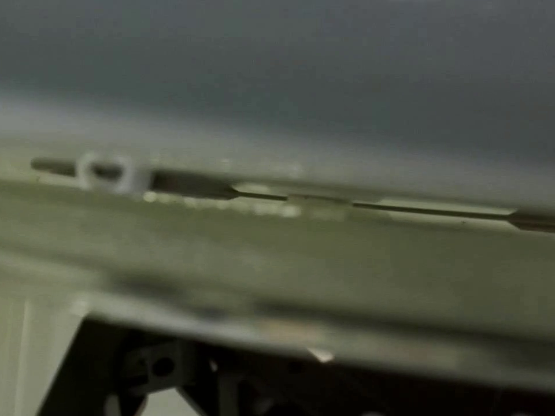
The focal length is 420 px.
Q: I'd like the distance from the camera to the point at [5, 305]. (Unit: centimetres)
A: 25.0 centimetres
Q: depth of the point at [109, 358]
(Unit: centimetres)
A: 9.1 centimetres
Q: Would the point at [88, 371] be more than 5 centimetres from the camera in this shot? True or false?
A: true
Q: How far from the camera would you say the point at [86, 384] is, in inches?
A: 3.3 inches
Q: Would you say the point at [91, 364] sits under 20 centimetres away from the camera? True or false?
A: true
